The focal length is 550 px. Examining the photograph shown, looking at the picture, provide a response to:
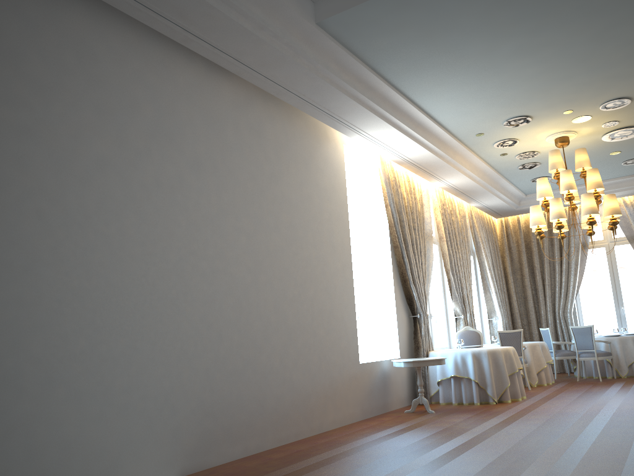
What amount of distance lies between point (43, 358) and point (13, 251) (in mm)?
798

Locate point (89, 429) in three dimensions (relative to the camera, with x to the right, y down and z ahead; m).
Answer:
(-1.74, 1.46, 4.20)

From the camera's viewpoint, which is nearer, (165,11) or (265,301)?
(165,11)

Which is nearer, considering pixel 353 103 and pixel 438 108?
pixel 353 103

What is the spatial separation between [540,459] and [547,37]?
4484 millimetres

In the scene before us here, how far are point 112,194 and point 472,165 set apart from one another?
753 cm

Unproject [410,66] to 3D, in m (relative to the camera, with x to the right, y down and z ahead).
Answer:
(1.14, -2.09, 6.67)

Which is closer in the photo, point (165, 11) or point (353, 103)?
point (165, 11)

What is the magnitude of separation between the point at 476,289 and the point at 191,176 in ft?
31.9

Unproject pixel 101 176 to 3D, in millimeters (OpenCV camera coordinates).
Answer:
(-1826, -521, 4647)

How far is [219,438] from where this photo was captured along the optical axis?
210 inches

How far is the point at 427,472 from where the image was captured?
4479 millimetres

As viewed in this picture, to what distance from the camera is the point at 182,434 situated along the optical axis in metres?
4.96

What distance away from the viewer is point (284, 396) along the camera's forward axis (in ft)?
20.6

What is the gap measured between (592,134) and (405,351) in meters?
4.94

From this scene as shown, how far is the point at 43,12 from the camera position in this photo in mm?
4426

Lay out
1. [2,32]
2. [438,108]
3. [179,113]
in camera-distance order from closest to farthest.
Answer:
[2,32] → [179,113] → [438,108]

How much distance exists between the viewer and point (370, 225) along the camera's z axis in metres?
9.57

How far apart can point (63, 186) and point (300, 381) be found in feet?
11.7

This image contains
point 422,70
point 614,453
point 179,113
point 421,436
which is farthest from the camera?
point 422,70

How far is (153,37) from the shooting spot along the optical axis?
541cm

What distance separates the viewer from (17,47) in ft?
13.8

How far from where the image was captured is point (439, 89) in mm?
7365
